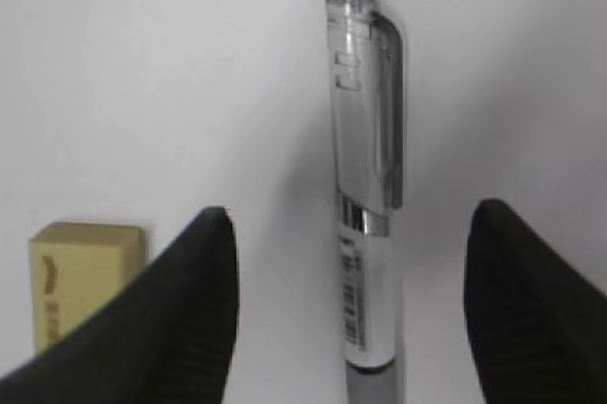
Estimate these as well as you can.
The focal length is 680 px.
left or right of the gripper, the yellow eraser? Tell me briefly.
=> Left, no doubt.
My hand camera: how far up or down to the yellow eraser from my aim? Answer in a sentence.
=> Moving 0.02 m down aligns it.
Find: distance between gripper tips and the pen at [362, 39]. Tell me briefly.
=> Something like 0.05 m.
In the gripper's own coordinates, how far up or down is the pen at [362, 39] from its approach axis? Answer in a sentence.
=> The gripper should go 0.03 m up.
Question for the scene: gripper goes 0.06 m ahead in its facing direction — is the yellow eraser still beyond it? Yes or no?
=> no
